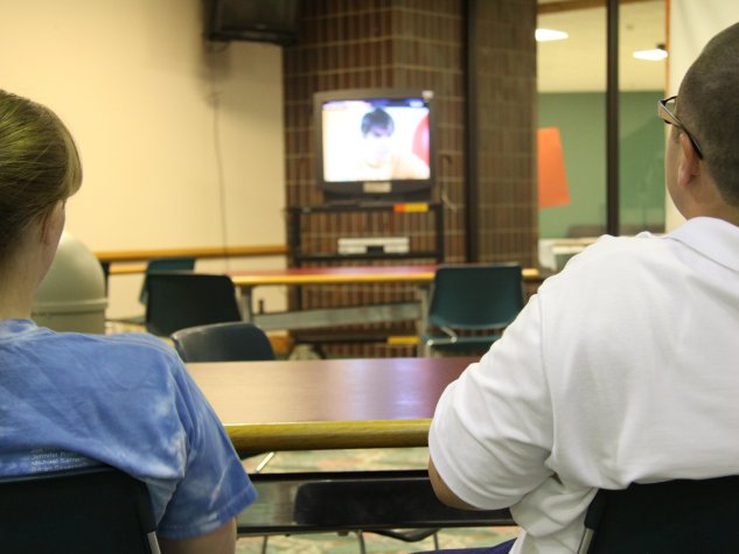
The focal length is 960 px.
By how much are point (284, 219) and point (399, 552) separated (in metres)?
4.61

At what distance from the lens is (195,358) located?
88.5 inches

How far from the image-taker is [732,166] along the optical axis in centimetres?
94

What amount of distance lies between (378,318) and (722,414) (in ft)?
14.6

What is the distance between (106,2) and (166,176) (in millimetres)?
1217

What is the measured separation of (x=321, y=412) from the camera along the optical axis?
143 centimetres

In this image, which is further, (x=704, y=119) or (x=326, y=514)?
(x=326, y=514)

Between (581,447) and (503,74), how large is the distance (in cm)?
634

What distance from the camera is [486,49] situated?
6.93 m

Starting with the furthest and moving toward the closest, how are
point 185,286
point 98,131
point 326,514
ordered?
point 98,131
point 185,286
point 326,514

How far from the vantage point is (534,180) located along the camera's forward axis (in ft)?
23.2

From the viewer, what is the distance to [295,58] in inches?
284

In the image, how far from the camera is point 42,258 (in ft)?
3.52

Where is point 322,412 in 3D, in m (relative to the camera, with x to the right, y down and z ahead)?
(-0.07, 0.20, 1.43)

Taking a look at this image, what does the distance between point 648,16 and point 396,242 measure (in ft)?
7.93

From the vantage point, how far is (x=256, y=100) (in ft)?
23.6

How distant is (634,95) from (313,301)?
2.69 m

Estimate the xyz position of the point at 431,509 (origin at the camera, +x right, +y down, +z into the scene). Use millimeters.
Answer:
(117, 439, 1819)

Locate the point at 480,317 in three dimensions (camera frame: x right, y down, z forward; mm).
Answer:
(510, 188, 4431)

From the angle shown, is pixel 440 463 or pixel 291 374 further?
pixel 291 374

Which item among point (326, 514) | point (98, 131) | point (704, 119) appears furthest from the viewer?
point (98, 131)

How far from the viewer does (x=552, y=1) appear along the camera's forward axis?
6865 millimetres

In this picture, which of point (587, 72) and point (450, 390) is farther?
point (587, 72)
